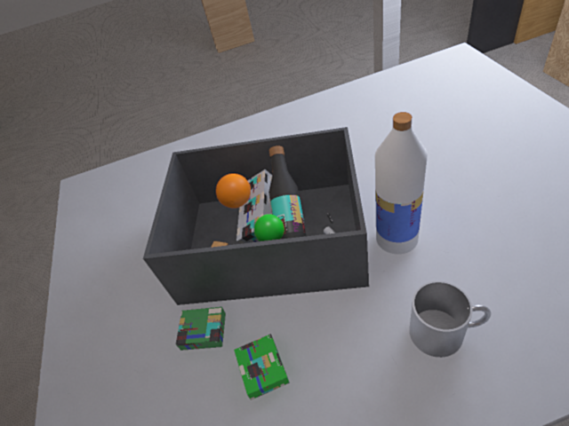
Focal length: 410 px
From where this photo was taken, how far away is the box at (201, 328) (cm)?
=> 77.7
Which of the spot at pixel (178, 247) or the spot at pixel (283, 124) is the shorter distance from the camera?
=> spot at pixel (178, 247)
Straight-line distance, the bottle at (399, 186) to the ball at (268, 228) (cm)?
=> 24.0
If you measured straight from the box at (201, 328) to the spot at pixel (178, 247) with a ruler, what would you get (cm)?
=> 19.2
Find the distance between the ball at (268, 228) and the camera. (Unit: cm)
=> 73.6
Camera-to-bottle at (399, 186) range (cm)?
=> 70.2
